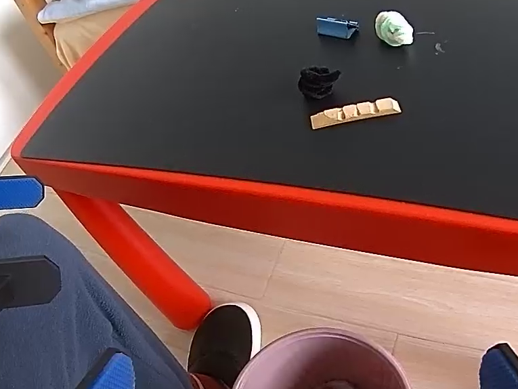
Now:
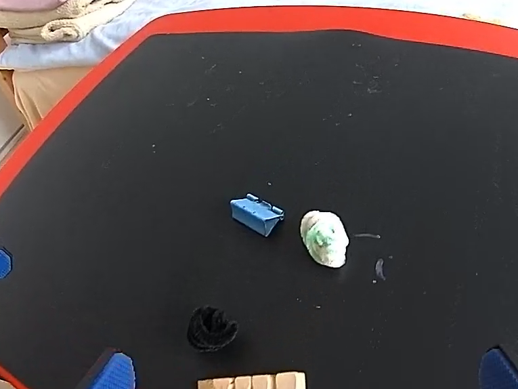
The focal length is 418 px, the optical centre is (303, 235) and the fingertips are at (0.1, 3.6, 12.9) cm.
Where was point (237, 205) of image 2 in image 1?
[321, 22]
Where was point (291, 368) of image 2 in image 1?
[387, 96]
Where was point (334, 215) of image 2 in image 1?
[399, 14]
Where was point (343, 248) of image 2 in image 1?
[410, 33]
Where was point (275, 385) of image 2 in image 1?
[377, 107]
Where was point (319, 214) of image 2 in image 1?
[389, 13]
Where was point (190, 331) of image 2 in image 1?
[301, 80]
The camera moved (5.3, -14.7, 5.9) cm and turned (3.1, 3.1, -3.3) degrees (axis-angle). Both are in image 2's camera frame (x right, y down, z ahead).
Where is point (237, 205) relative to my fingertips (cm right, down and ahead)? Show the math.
Match in image 1: (321, 22)
Lens distortion: too large to triangulate
Depth ≈ 27.9 cm
Right of the camera = (x − centre x) × depth ÷ focal length = (237 − 303) × 27.9 ÷ 418 = -4.4 cm
Down from the camera = (y − centre y) × depth ÷ focal length = (205 − 235) × 27.9 ÷ 418 = -2.0 cm
Offset = (right, down, depth) − fingertips = (-4.4, -2.0, 27.9) − (0.1, 3.6, 12.9) = (-4.5, -5.6, 15.0) cm
If I closed now, would that point be between the fingertips? no
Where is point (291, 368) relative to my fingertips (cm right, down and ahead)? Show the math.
Match in image 1: (387, 96)
Lens distortion: small
Without the rotation = (387, 96) rotated by (-3.1, -3.1, 3.3) degrees = (370, 126)
Parallax in y = 126 − 368 = -242 px
Pixels from centre = 126 − 235 = -109 px
Depth = (focal length × move down − pixels from centre × move ahead) ÷ parallax = (418 × (-14.7) − (-109) × 5.9) ÷ (-242) = (-6144.6 − (-643.1)) ÷ (-242) = -5501.5 ÷ (-242) = 22.7 cm
Right of the camera ≈ -0.7 cm
Down from the camera ≈ 7.5 cm
Offset = (right, down, depth) − fingertips = (-0.7, 7.5, 22.7) − (0.1, 3.6, 12.9) = (-0.8, 3.9, 9.8) cm
If I closed now, would that point be between the fingertips? no
